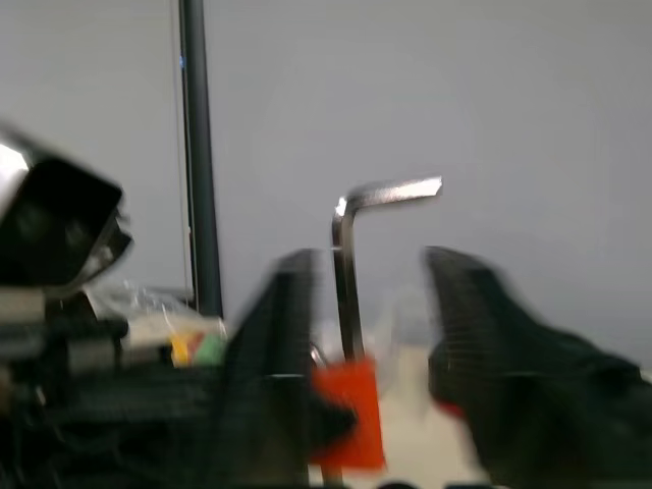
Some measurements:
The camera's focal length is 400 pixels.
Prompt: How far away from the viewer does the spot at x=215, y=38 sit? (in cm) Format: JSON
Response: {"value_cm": 91.1}

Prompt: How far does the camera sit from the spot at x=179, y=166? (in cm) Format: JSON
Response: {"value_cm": 96.3}

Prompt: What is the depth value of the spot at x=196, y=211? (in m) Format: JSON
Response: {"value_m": 0.995}

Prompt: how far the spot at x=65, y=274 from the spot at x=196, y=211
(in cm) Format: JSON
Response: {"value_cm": 91.8}

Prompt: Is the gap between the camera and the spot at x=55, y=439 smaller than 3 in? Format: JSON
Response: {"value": false}

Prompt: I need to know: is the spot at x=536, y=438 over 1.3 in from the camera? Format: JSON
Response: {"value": true}

